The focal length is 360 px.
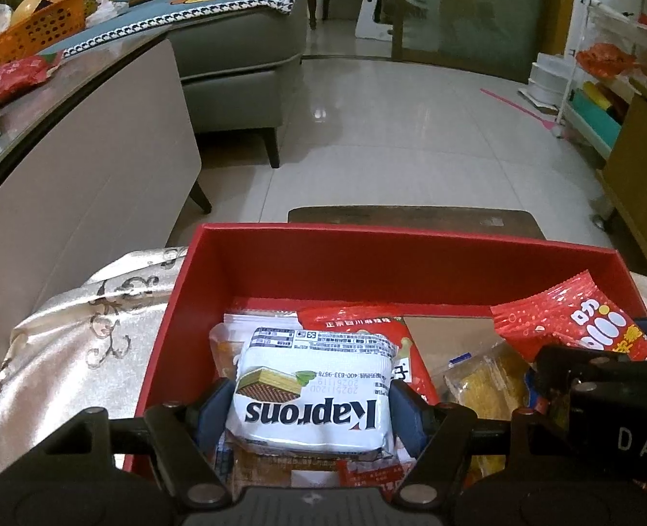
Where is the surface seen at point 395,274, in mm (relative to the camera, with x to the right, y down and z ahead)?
(44, 7, 217)

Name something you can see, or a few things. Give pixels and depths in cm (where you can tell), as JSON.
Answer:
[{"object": "yellow-filled clear bag", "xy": [485, 382]}, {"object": "red box", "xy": [405, 252], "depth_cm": 20.4}, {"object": "red packet", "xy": [357, 322], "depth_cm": 18.6}, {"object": "red pouch", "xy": [16, 75]}]

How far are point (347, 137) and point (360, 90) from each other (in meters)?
0.371

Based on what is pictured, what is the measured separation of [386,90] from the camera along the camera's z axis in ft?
3.872

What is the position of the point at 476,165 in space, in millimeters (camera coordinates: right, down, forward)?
(396, -261, 856)

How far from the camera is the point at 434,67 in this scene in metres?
1.407

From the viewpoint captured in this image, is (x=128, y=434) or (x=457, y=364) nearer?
(x=128, y=434)

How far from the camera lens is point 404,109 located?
106.6 centimetres

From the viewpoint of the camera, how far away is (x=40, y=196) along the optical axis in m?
0.246

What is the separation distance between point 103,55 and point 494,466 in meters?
0.564

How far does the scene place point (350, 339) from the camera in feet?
0.482

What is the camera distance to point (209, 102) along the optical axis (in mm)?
649

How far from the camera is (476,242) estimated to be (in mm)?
195

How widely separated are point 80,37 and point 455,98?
118.6cm

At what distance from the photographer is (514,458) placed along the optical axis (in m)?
0.062

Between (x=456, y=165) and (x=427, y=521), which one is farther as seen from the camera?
(x=456, y=165)

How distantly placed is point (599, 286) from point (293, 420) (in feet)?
0.757
